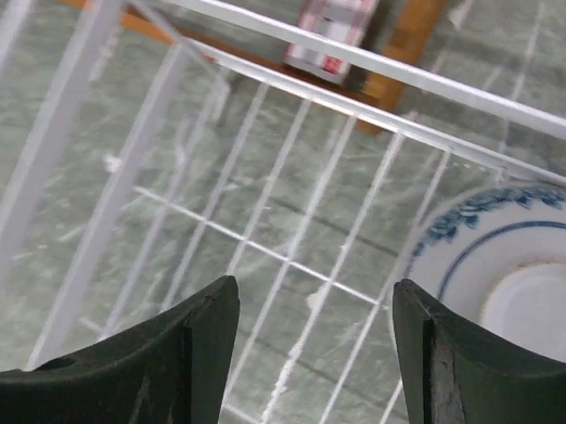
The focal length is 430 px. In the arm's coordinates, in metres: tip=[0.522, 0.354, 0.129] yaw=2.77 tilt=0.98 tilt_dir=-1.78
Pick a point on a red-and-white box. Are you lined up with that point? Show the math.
Red-and-white box: pixel (341, 7)
Where the gripper would land, going straight down: (369, 277)
Error right in the image ≈ -0.012 m
Error up in the image ≈ 0.157 m
Image right, in the arm's axes = (cos(yaw), sin(yaw)) = (cos(2.77), sin(2.77)) = (-0.932, 0.363)
Image up, in the arm's axes = (-sin(yaw), cos(yaw)) = (-0.363, -0.932)
Move = error right × image right + error up × image up = -0.012 × (-0.932, 0.363) + 0.157 × (-0.363, -0.932) = (-0.046, -0.151) m
New position = tip + move = (0.522, 0.354) + (-0.046, -0.151) = (0.476, 0.203) m
Length of the move = √((-0.046)² + (-0.151)²) = 0.158 m
Lined up (within 0.02 m)? 0.158 ≥ 0.02, so no
